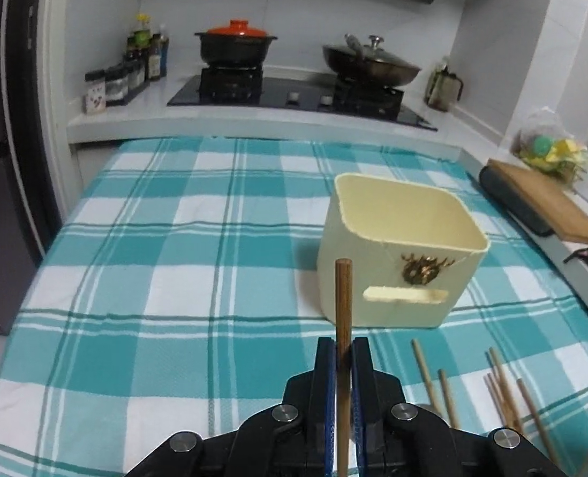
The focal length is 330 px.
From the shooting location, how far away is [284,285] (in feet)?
1.281

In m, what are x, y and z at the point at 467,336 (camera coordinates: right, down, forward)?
(0.211, 0.119, 0.353)

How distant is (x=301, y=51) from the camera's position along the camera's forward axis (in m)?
1.120

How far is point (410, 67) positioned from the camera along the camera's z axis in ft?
2.766

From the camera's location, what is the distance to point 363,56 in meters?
0.775

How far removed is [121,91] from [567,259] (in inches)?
42.46

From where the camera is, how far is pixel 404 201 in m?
0.395

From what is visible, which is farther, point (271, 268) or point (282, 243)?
point (282, 243)

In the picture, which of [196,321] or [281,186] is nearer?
[196,321]

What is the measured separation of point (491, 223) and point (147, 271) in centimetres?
62.0

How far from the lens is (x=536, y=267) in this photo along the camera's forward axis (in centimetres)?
48.9

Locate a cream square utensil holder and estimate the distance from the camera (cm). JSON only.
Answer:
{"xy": [404, 256], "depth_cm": 28.6}

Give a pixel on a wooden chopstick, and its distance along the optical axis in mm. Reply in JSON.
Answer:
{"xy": [343, 305], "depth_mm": 116}

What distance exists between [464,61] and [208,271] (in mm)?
1257

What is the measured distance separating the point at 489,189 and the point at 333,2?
89.8cm

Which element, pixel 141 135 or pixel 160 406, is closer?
pixel 160 406

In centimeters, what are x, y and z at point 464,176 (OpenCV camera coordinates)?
(43.5, -17.0, 76.8)

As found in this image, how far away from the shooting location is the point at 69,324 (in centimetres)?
29.9

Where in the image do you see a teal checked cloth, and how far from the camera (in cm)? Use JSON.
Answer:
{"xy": [171, 294], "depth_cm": 35.8}

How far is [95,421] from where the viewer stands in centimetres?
22.4
